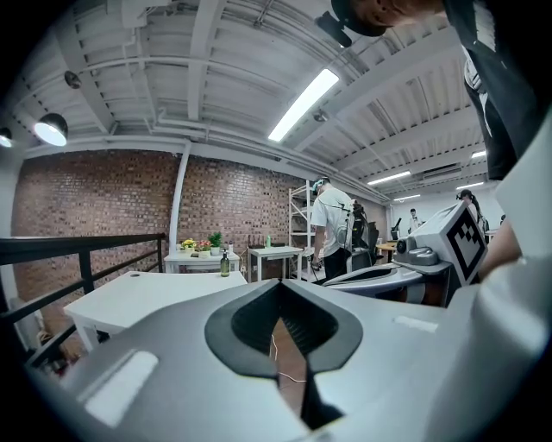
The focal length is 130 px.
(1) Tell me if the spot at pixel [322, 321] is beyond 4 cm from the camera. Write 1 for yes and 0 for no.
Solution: 1
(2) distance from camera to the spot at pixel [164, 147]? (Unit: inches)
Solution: 65 in
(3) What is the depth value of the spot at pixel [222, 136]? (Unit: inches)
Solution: 72 in
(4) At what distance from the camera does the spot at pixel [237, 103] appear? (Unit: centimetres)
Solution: 153 cm
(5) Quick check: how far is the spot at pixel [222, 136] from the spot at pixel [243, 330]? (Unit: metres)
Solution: 2.44 m
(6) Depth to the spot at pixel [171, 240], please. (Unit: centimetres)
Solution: 160 cm
